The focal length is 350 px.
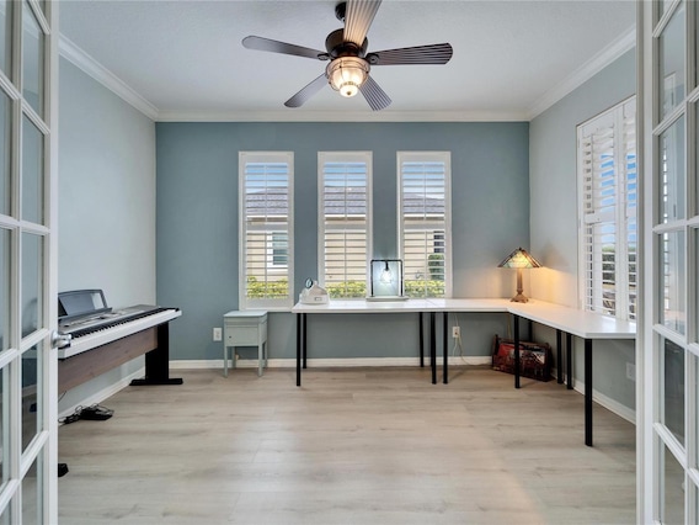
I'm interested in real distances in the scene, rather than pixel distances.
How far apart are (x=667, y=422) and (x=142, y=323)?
297 centimetres

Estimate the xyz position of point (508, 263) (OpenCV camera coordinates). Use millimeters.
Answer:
(1531, 7, 3318)

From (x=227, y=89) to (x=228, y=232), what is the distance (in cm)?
137

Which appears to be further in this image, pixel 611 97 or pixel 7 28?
pixel 611 97

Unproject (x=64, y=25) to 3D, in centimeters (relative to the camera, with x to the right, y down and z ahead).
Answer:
(-185, -154, 231)

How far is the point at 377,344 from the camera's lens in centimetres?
372

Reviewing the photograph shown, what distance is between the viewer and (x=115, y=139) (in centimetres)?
306

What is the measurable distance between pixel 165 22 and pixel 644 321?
117 inches

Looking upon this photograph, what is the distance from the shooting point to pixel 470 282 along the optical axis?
3.73 m

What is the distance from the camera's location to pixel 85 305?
2.59 m

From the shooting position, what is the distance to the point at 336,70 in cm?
203

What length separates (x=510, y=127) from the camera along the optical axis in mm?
3692

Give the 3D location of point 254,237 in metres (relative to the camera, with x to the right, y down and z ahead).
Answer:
(-1.01, -0.27, 3.72)

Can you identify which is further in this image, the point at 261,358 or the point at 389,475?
the point at 261,358

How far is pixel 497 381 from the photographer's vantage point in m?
3.20

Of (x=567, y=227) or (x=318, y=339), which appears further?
(x=318, y=339)

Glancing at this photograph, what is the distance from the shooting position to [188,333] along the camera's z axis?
3700mm

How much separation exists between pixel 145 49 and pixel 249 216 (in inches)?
63.7

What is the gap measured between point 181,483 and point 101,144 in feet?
8.65

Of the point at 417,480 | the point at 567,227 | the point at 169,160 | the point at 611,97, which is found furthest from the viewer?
the point at 169,160

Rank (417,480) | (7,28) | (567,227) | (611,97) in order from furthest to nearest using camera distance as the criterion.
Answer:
(567,227), (611,97), (417,480), (7,28)

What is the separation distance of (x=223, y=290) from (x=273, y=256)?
2.09 ft

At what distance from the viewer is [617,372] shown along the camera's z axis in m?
2.58
